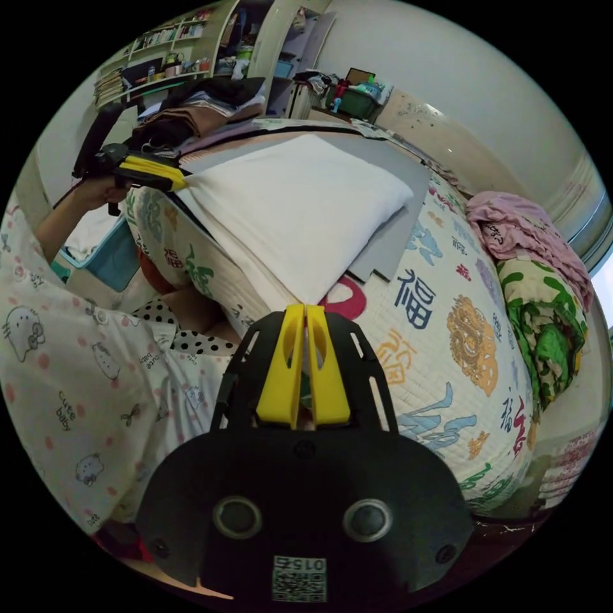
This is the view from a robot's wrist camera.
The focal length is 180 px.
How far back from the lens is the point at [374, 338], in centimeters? 33.1
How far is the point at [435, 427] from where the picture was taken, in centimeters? 29.4
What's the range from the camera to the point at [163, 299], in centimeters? 64.5
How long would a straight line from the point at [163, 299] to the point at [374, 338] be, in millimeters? 831
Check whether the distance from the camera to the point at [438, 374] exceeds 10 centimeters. Yep.
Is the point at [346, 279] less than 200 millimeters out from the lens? Nope.
